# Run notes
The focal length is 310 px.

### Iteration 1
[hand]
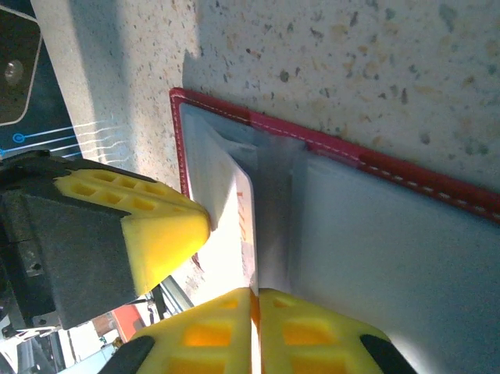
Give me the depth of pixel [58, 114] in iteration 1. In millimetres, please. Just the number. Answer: 590

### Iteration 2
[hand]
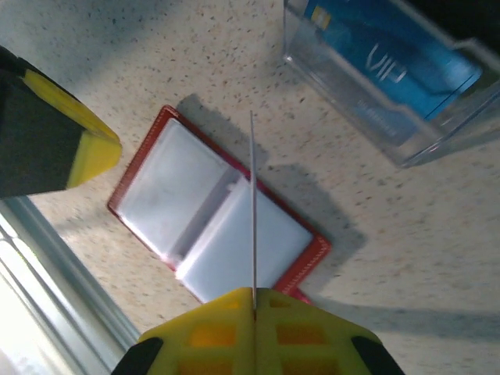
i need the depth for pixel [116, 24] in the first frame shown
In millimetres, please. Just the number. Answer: 182

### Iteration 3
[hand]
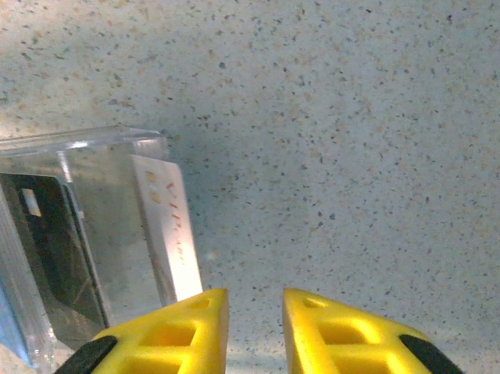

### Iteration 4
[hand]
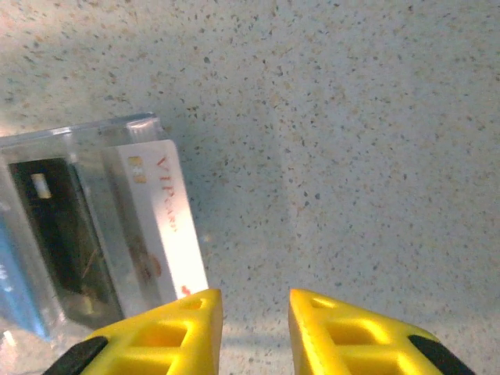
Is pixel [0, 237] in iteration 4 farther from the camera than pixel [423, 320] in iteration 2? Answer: No
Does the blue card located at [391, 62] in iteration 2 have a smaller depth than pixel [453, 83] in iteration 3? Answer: Yes
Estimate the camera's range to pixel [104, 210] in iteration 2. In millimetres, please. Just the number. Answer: 269
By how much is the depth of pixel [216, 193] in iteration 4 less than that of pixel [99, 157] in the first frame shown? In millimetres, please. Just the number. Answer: 225
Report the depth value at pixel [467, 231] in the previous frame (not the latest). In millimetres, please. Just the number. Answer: 220
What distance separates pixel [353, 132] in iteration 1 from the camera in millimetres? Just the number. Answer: 73
